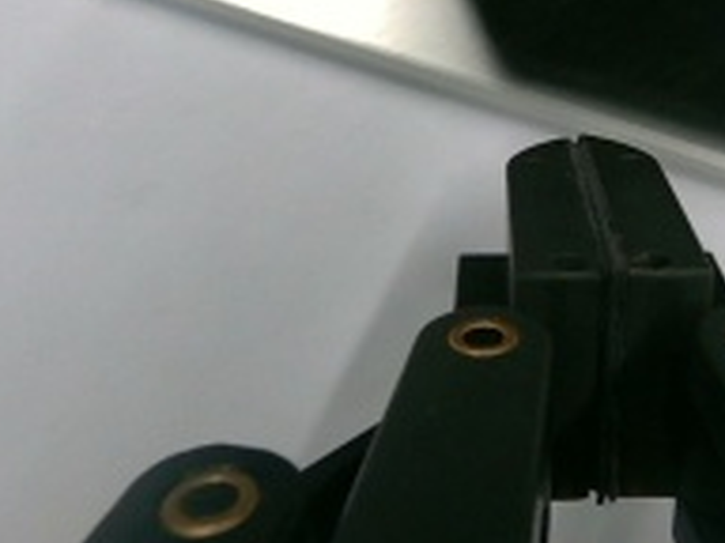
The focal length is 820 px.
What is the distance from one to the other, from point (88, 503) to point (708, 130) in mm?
103

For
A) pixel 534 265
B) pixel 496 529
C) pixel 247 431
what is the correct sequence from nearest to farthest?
1. pixel 496 529
2. pixel 534 265
3. pixel 247 431

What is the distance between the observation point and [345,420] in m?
0.114

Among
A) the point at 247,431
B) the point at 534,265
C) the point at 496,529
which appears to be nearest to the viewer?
the point at 496,529

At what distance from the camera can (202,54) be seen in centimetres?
13.5

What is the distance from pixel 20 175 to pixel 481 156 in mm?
68

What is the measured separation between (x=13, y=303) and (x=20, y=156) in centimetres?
2.3

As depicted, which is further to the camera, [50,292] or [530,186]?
[50,292]

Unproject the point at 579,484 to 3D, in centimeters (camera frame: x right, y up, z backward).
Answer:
(2.3, -2.2, -8.3)

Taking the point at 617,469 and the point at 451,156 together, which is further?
the point at 451,156

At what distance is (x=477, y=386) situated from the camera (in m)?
0.069

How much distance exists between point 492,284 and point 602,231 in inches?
0.51

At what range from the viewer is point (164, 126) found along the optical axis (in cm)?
13.1

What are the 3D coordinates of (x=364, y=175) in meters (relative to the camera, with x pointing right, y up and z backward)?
(0.001, 0.015, -0.126)

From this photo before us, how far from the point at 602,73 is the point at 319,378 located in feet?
0.211

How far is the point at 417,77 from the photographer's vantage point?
0.426ft

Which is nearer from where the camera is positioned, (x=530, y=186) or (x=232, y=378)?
(x=530, y=186)

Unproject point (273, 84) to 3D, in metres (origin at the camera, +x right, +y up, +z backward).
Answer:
(-0.013, 0.029, -0.132)

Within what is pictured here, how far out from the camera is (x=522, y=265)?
0.264 feet

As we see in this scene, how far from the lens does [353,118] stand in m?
0.129

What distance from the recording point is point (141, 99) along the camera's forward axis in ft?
0.437

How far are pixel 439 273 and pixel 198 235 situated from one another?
0.116ft

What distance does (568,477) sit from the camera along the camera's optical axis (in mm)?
83
